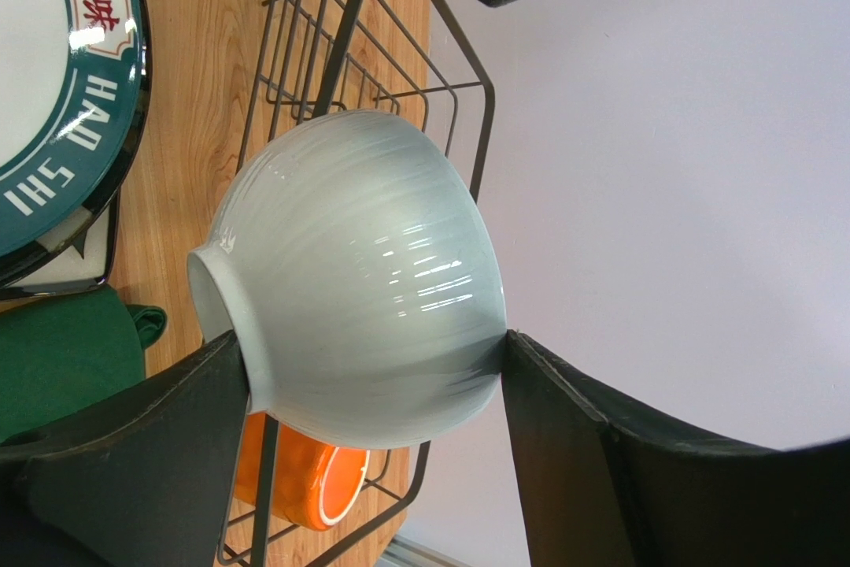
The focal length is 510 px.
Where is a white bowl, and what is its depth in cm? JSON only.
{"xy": [345, 272], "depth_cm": 12.7}
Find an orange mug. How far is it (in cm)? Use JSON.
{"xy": [320, 471], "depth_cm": 32.8}
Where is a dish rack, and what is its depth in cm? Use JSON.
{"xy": [331, 69], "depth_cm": 28.0}
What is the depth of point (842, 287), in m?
0.477
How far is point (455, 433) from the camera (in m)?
0.733
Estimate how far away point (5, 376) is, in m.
0.231
